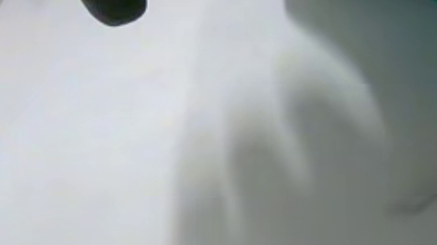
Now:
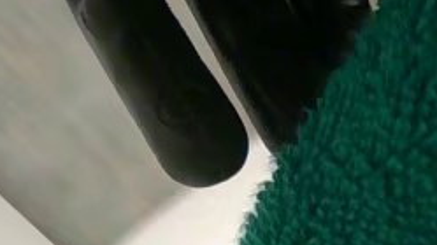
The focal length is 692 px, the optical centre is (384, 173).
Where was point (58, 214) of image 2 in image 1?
out of view
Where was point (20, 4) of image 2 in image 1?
out of view
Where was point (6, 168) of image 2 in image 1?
out of view
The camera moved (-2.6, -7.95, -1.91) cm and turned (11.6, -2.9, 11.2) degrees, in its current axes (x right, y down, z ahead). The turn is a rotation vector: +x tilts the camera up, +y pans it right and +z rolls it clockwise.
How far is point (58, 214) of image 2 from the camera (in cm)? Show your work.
Same point in image 1: out of view, so can't triangulate
Depth by eye: about 68.0 cm
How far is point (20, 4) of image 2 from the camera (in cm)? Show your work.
Same point in image 1: out of view, so can't triangulate
Depth by eye: about 61.2 cm
